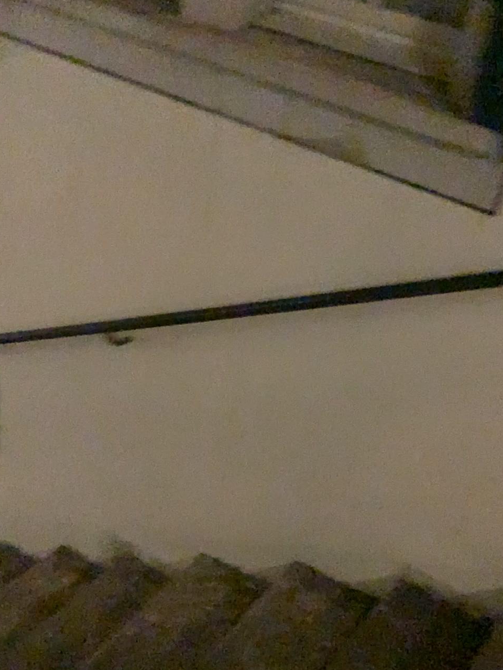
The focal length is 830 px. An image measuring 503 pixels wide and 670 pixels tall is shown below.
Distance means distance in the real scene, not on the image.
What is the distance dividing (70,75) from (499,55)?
1.13m

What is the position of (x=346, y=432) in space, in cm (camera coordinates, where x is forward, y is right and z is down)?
(217, 25, 26)

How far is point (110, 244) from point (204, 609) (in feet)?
3.61

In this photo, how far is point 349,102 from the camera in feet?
5.78

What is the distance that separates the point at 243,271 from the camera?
7.04 ft

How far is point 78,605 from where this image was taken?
266 cm

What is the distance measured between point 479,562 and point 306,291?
0.81 metres

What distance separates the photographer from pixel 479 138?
1.65 meters

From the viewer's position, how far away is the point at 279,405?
226 centimetres

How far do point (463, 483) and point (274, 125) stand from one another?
0.97 m

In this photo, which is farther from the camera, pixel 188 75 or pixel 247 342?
pixel 247 342

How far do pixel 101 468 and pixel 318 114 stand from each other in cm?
148

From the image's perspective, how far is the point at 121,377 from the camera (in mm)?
2583

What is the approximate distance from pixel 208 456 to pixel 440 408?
2.64 ft

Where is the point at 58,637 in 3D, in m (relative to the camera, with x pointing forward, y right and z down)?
(2.51, -0.58, 0.91)

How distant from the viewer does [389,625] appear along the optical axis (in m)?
2.10

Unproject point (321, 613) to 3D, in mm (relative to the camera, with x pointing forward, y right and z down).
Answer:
(2260, 194, 764)

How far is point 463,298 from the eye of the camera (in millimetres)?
1825

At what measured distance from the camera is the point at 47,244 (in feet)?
8.24
